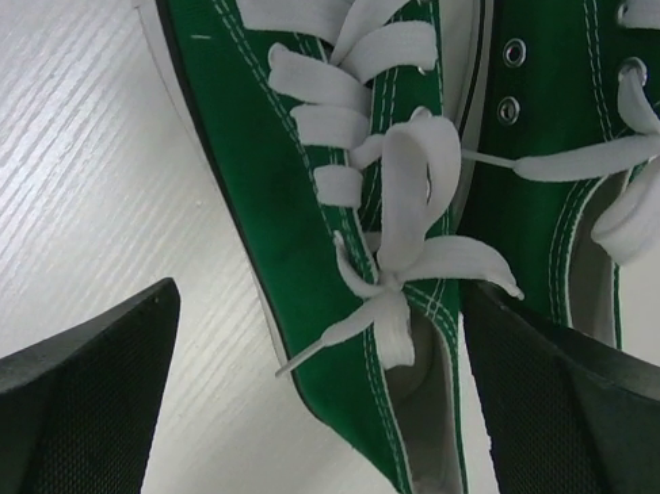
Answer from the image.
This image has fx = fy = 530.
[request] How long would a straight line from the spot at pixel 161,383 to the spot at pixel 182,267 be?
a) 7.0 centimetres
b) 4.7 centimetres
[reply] a
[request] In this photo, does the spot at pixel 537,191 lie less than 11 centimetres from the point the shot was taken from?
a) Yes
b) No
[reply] b
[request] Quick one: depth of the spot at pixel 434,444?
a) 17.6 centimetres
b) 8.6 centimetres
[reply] a
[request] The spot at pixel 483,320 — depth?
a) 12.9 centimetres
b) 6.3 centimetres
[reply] a
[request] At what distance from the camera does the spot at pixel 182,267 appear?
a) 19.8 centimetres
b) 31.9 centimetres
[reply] a
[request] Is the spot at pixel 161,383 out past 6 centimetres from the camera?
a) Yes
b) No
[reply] a
